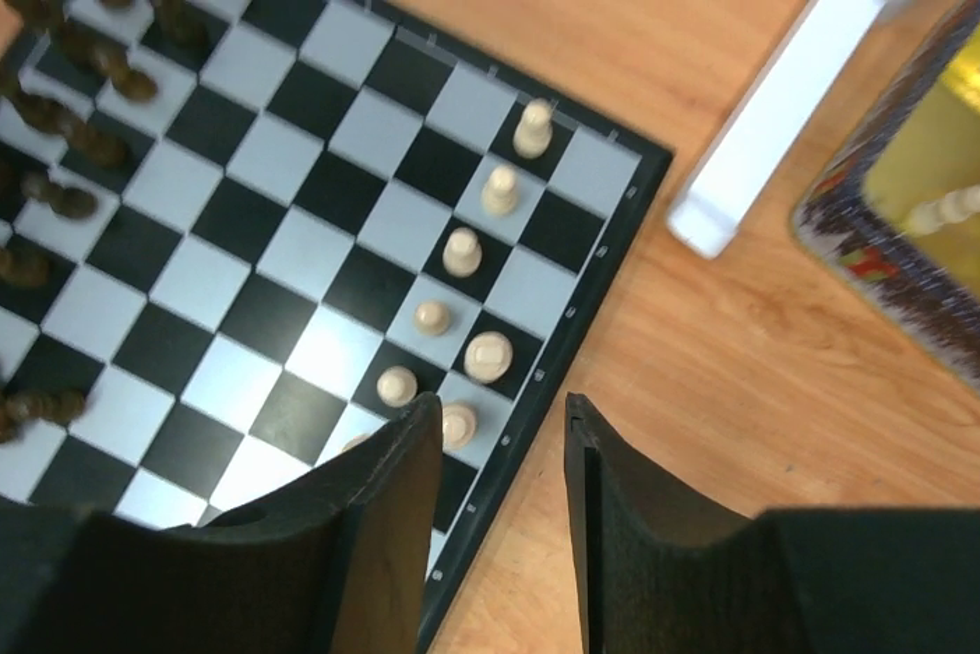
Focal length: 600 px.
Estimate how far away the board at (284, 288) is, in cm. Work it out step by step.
Physical size ≈ 24.9 cm
Edge pixels: (7, 198), (561, 379)
Size in pixels = sqrt((561 - 7)^2 + (379 - 198)^2) = 583 px
Depth = focal length * physical size / size in pixels = 600 * 24.9 / 583 = 25.6 cm
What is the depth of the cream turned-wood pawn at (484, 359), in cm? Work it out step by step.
Physical size ≈ 2.3 cm
Edge pixels: (469, 375), (506, 338)
Size in pixels = sqrt((506 - 469)^2 + (375 - 338)^2) = 52 px
Depth = focal length * physical size / size in pixels = 600 * 2.3 / 52 = 26.5 cm
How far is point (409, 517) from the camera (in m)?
0.105
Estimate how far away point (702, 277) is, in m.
0.295
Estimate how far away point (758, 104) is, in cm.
28.4
